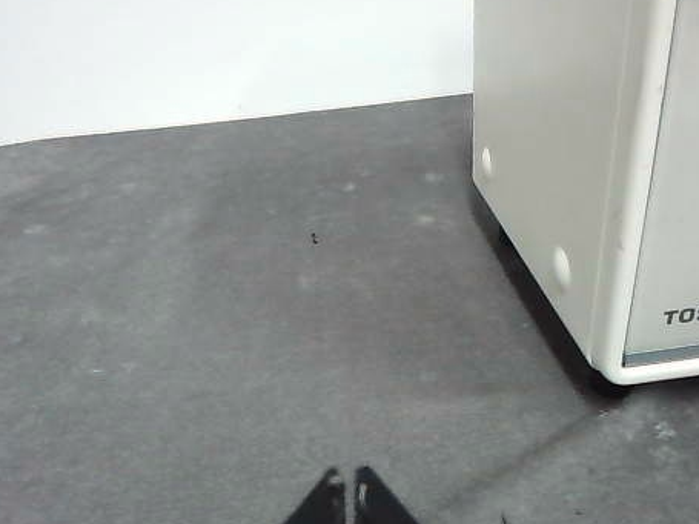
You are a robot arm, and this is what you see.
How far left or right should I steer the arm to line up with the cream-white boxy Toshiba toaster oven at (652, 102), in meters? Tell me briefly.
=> Best guess: 0.090m to the right.
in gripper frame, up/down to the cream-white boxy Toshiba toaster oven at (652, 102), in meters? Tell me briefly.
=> 0.060m up in the wrist view.
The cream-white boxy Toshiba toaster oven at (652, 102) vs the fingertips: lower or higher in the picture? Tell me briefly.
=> In the picture, the cream-white boxy Toshiba toaster oven at (652, 102) appears higher than the fingertips.
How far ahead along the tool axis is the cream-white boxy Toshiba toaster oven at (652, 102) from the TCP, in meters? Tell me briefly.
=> Roughly 0.103m ahead of the tips.
